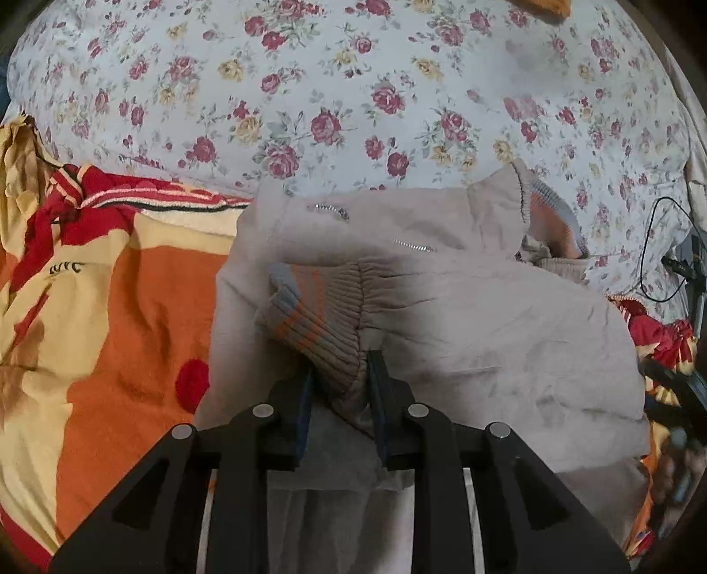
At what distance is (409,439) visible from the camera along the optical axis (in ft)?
0.227

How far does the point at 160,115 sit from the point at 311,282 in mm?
232

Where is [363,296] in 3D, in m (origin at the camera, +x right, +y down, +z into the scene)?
(0.011, 0.004, 0.132)

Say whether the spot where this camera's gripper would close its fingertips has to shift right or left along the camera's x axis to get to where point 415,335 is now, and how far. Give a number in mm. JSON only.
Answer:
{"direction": "right", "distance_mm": 35}

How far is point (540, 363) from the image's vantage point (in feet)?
0.458

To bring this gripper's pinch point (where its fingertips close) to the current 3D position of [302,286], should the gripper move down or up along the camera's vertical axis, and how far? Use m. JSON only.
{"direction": "up", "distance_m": 0.036}

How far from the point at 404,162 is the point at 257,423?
8.57 inches

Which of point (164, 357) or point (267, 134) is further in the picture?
point (267, 134)

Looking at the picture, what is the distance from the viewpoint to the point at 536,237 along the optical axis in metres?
0.235

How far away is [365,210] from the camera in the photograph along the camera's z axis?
0.207 meters

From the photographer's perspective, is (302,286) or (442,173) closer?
(302,286)

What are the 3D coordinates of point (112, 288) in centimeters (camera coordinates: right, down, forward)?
(-15.9, 0.0, 14.0)

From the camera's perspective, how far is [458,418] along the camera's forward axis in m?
0.110

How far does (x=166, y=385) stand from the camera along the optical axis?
121 millimetres

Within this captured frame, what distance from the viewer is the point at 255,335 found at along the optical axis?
123 millimetres

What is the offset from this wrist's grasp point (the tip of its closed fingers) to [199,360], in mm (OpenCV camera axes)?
(-81, 6, 6)

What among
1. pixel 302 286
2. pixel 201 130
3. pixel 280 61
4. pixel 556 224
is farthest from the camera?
pixel 556 224

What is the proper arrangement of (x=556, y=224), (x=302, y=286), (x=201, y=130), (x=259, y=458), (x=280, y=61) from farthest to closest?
(x=556, y=224), (x=201, y=130), (x=280, y=61), (x=302, y=286), (x=259, y=458)

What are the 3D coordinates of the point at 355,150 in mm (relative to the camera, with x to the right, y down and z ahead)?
(11, -116, 206)

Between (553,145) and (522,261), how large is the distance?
0.142m

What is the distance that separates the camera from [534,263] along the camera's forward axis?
0.243 metres

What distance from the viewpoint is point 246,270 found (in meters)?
0.146

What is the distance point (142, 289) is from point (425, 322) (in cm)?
18.2

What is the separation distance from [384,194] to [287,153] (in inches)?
3.47

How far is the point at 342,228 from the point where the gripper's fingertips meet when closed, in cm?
9.0

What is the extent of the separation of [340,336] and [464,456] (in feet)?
0.226

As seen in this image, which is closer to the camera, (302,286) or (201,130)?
(302,286)
